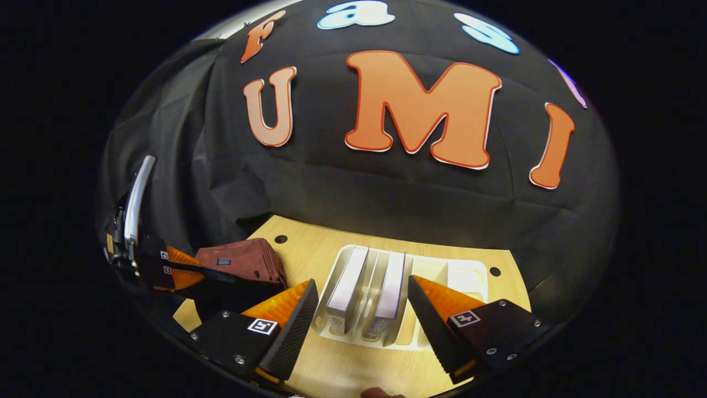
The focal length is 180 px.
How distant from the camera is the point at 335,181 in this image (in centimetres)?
53.2

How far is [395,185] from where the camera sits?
47.7cm

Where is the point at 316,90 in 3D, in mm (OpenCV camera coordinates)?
(-101, -340, 373)

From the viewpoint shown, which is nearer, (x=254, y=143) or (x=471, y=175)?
(x=471, y=175)

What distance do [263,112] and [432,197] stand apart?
1.969 feet

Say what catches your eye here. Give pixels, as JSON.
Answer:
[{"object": "white bookshelf", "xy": [436, 279]}]

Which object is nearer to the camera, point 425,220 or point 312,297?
point 312,297

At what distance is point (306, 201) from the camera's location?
635 millimetres

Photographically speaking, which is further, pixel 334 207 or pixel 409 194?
pixel 334 207

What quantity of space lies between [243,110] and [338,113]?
39.2 centimetres

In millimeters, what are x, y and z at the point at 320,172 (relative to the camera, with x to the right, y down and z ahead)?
(-103, -109, 527)

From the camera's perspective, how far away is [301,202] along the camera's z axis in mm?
643

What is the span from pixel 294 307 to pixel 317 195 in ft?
1.71

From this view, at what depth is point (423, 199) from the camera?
1.577 feet

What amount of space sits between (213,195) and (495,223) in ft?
3.40

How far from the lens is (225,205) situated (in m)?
0.59

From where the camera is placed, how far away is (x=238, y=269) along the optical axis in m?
0.39

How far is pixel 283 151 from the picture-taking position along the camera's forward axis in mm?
519
